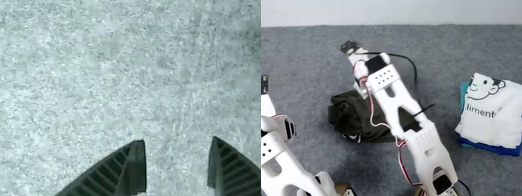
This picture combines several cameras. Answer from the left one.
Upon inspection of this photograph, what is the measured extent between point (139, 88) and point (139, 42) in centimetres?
2.6

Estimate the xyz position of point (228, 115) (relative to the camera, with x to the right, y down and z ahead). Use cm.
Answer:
(5.6, 1.0, 19.3)

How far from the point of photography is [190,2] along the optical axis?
18.4cm

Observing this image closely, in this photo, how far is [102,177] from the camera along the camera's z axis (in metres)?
0.111

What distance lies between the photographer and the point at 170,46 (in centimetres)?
19.0

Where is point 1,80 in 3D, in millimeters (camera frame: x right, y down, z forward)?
(-77, -10, 211)

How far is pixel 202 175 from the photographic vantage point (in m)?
0.206

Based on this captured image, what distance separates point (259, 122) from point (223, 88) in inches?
1.14

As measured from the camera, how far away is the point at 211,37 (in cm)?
18.5

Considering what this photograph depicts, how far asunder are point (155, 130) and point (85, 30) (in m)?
0.071

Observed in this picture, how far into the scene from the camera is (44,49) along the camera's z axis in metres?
0.203

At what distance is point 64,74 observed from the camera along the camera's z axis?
20.4 centimetres

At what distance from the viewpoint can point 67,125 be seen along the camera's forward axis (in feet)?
0.691

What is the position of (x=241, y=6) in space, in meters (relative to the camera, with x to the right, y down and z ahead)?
(0.060, -0.050, 0.179)

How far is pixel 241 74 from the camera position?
0.187 metres

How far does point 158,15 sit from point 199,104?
0.182 feet

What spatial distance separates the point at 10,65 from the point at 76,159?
68 millimetres

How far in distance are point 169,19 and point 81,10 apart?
50 mm
